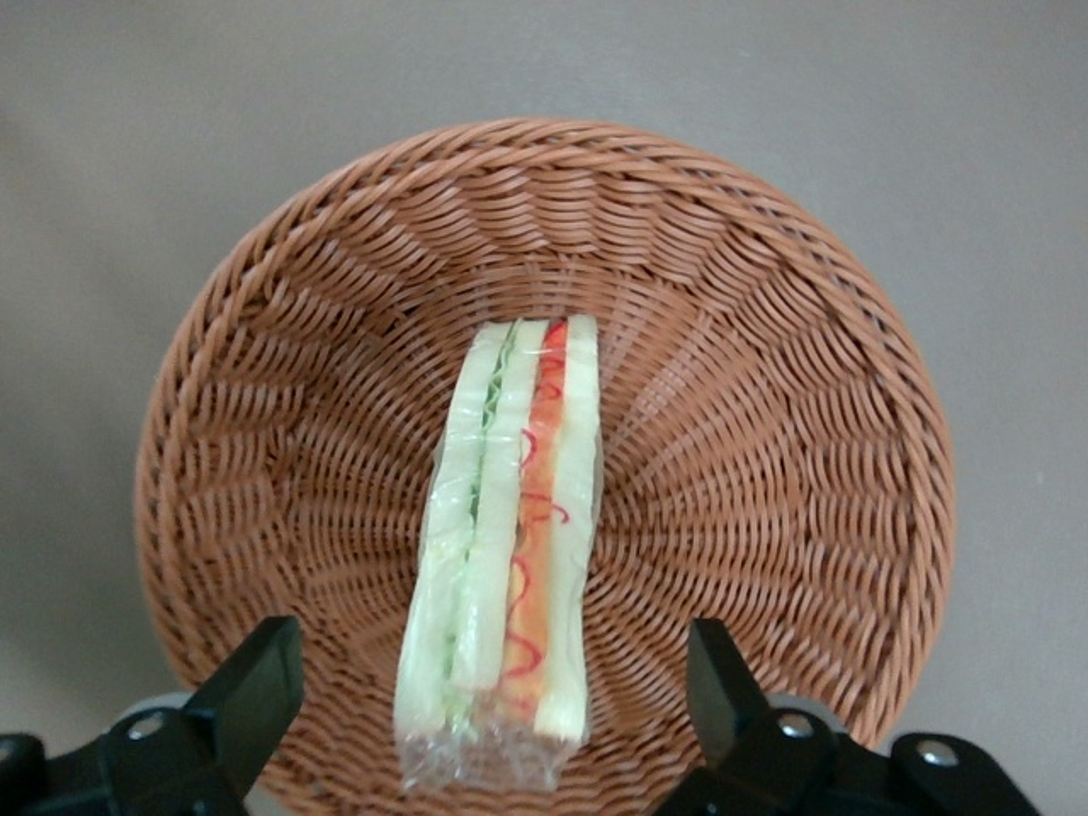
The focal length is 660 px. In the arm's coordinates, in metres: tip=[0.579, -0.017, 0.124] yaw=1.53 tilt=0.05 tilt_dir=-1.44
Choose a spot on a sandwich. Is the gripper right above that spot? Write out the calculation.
Sandwich: at (507, 548)
Where the gripper would land: (504, 606)
Offset right in the image ≈ 0.000 m
Offset up in the image ≈ 0.010 m
Image right, in the arm's axes = (cos(yaw), sin(yaw)) = (cos(1.53), sin(1.53)) = (0.041, 0.999)
Image up, in the arm's axes = (-sin(yaw), cos(yaw)) = (-0.999, 0.041)
Move = offset right × image right + offset up × image up = 0.000 × (0.041, 0.999) + 0.010 × (-0.999, 0.041) = (-0.010, 0.000) m
Target = tip + move = (0.579, -0.017) + (-0.010, 0.000) = (0.569, -0.017) m
Distance to move = √((-0.010)² + 0.000²) = 0.010 m
Lined up (within 0.02 m)? 0.010 < 0.02, so yes
